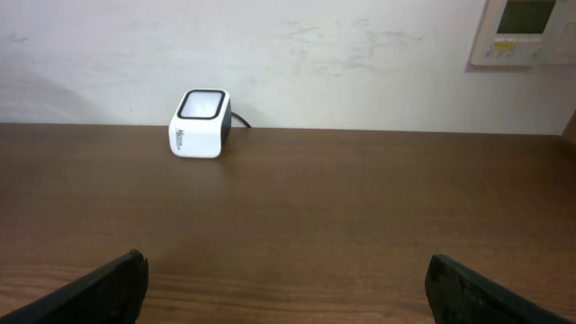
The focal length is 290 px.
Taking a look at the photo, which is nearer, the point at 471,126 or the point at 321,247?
the point at 321,247

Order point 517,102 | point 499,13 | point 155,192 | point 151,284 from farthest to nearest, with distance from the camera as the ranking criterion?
1. point 517,102
2. point 499,13
3. point 155,192
4. point 151,284

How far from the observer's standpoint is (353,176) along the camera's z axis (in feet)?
1.511

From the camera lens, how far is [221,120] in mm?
498

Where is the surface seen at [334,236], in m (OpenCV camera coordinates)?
(0.058, 0.089, 0.344)

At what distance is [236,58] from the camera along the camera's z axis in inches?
22.34

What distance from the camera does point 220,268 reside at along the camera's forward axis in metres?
0.301

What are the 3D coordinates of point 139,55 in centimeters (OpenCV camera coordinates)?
(-28.9, -20.8, 57.2)

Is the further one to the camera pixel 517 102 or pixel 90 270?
pixel 517 102

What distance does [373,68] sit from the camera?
56.7cm

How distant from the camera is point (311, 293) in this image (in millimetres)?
276

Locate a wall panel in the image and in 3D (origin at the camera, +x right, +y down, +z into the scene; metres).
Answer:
[524,32], at (0.427, -0.229, 0.517)

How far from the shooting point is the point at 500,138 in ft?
1.961

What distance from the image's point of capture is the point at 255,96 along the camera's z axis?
1.983 feet

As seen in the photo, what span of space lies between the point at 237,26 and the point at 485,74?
0.487m

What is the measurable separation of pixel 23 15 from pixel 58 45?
0.069 m

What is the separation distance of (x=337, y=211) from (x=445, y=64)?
0.387 meters

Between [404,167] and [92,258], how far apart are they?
17.87 inches

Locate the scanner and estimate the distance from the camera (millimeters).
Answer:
(200,123), 487 millimeters
